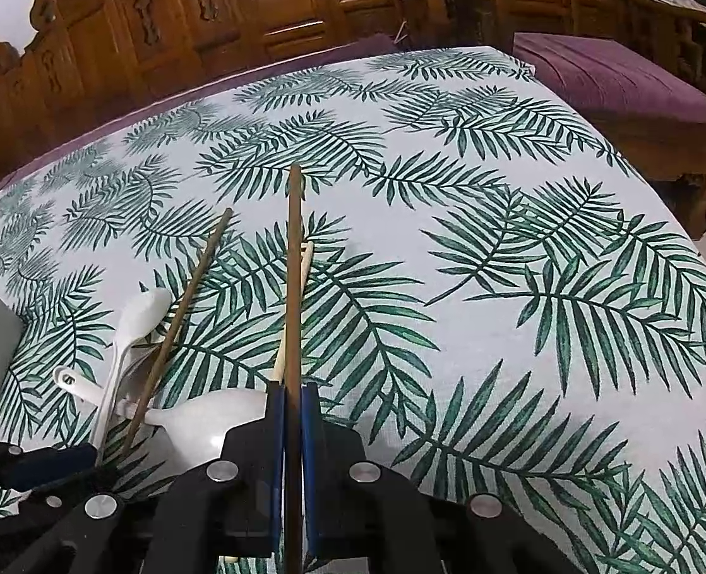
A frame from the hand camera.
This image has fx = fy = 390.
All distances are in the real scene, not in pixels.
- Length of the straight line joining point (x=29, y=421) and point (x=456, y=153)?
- approximately 394 mm
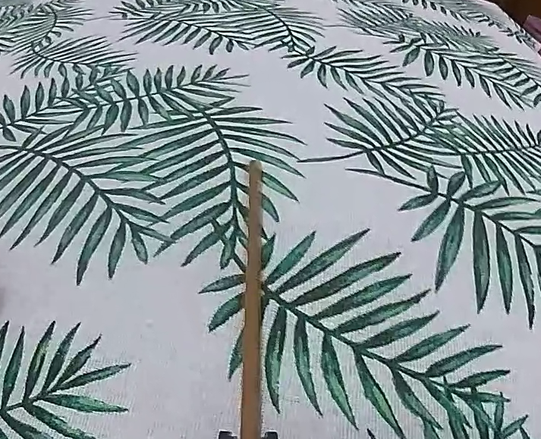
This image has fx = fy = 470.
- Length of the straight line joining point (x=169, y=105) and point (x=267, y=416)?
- approximately 189 mm
